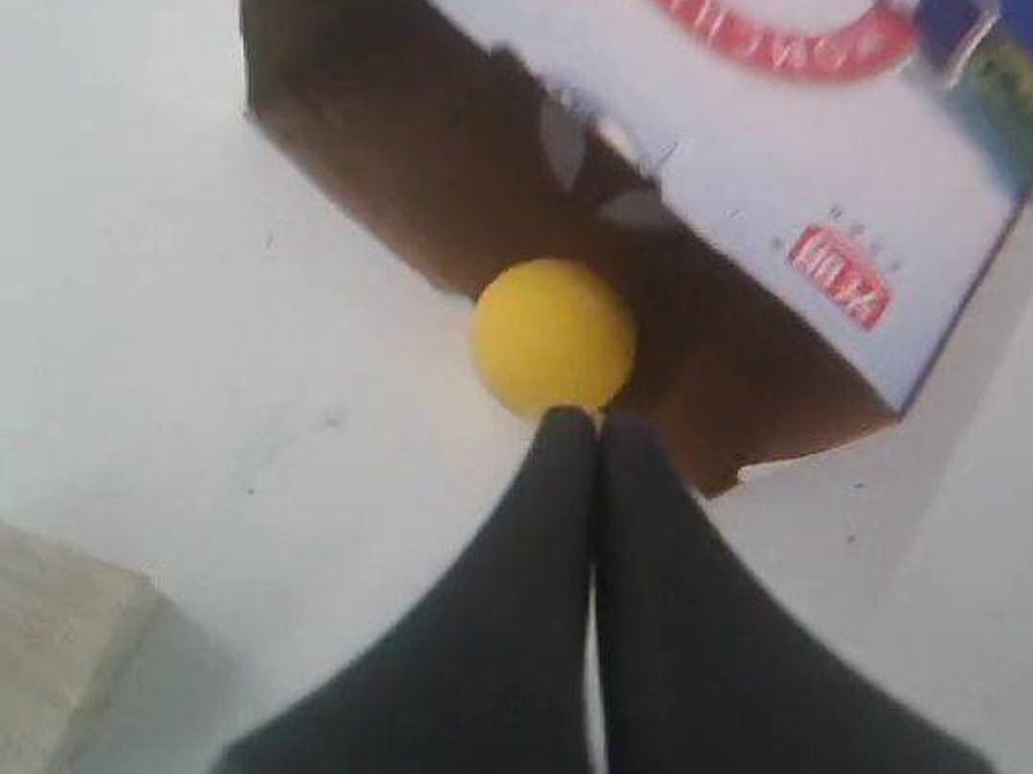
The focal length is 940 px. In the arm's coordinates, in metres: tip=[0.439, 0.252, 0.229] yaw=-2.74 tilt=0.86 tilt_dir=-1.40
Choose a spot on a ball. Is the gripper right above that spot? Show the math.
Ball: at (550, 338)
Going straight down, the gripper lands at: (414, 671)
Gap right in the picture ≈ 0.028 m
Gap up in the picture ≈ 0.099 m
Picture right, in the arm's axes = (cos(yaw), sin(yaw)) = (cos(-2.74), sin(-2.74)) = (-0.920, -0.391)
Picture up, in the arm's axes = (-sin(yaw), cos(yaw)) = (0.391, -0.920)
Move = gap right · picture right + gap up · picture up = 0.028 · (-0.920, -0.391) + 0.099 · (0.391, -0.920) = (0.013, -0.102) m
New position = tip + move = (0.439, 0.252) + (0.013, -0.102) = (0.452, 0.150) m
Distance to move = √(0.013² + (-0.102)²) = 0.103 m
Lined up (within 0.02 m)? 0.103 ≥ 0.02, so no
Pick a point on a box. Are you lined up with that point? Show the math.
Box: at (759, 85)
Going straight down, the gripper lands at: (414, 671)
Gap right in the picture ≈ 0.071 m
Gap up in the picture ≈ 0.151 m
Picture right, in the arm's axes = (cos(yaw), sin(yaw)) = (cos(-2.74), sin(-2.74)) = (-0.920, -0.391)
Picture up, in the arm's axes = (-sin(yaw), cos(yaw)) = (0.391, -0.920)
Move = gap right · picture right + gap up · picture up = 0.071 · (-0.920, -0.391) + 0.151 · (0.391, -0.920) = (-0.006, -0.167) m
New position = tip + move = (0.439, 0.252) + (-0.006, -0.167) = (0.433, 0.085) m
Distance to move = √((-0.006)² + (-0.167)²) = 0.167 m
Lined up (within 0.02 m)? 0.167 ≥ 0.02, so no
